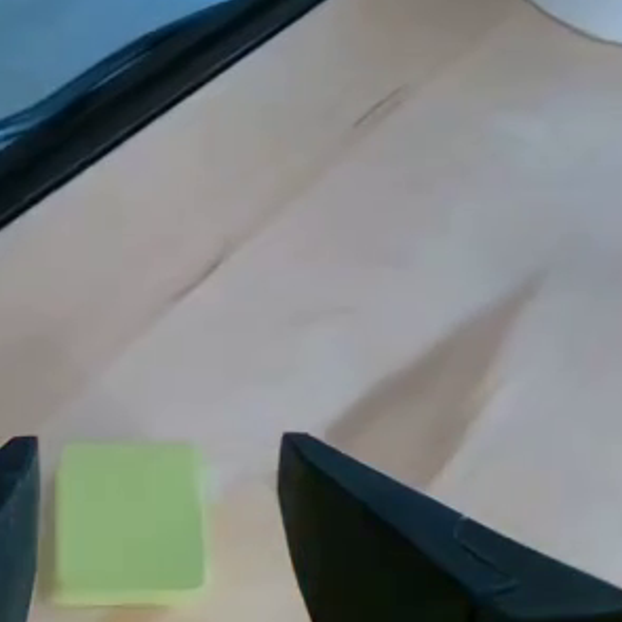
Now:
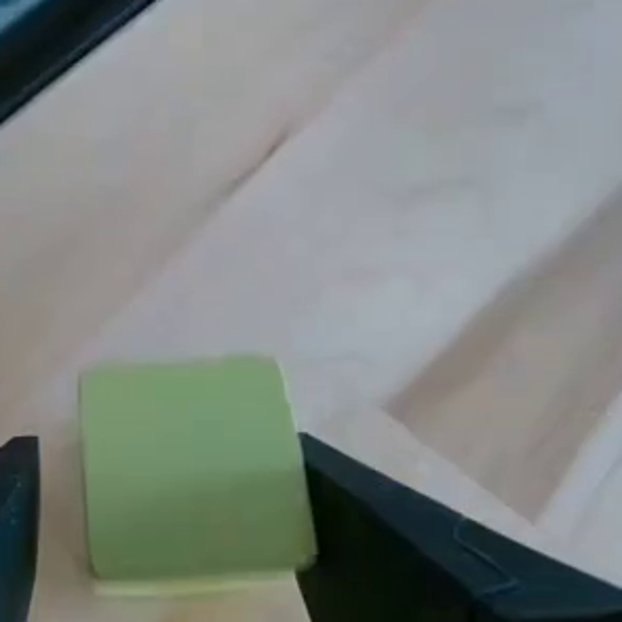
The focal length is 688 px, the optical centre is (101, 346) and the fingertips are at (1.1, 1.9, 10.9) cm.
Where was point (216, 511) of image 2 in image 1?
[146, 549]
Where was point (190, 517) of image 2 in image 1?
[129, 552]
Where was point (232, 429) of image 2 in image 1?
[158, 493]
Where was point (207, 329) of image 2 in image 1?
[145, 410]
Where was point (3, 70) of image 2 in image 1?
[3, 184]
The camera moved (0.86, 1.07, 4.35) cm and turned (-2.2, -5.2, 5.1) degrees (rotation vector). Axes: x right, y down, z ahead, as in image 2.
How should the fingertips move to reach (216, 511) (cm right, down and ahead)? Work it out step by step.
In image 1: (146, 549)
Lens distortion: small
Corrected for the turn = (146, 549) rotated by (2.2, 5.2, -5.1) degrees = (225, 515)
Shift in x = 225 - 216 = 9 px, too small to triangulate
Depth by eye ≈ 9.2 cm
Right of the camera = (x - centre x) * depth / focal length = (216 - 101) * 9.2 / 688 = 1.5 cm
Down from the camera = (y - centre y) * depth / focal length = (511 - 346) * 9.2 / 688 = 2.2 cm
From the fingertips = (right, down, depth) - fingertips = (1.5, 2.2, 9.2) - (1.1, 1.9, 10.9) = (0.4, 0.3, -1.7) cm
Between the fingers? yes
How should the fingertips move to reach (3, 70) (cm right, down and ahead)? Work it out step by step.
In image 1: (3, 184)
Lens distortion: small
Corrected for the turn = (3, 184) rotated by (2.2, 5.2, -5.1) degrees = (50, 164)
Shift in y = 164 - 70 = 94 px
Pixels from centre = 164 - 346 = -182 px
Depth = (focal length * move down - pixels from centre * move ahead) / shift = (688 * 1.07 - (-182) * 4.35) / 94 = (736.16 - (-791.7)) / 94 = 1527.86 / 94 = 16.3 cm
Right of the camera = (x - centre x) * depth / focal length = (3 - 101) * 16.3 / 688 = -2.3 cm
Down from the camera = (y - centre y) * depth / focal length = (70 - 346) * 16.3 / 688 = -6.5 cm
From the fingertips = (right, down, depth) - fingertips = (-2.3, -6.5, 16.3) - (1.1, 1.9, 10.9) = (-3.4, -8.4, 5.4) cm
Between the fingers? no
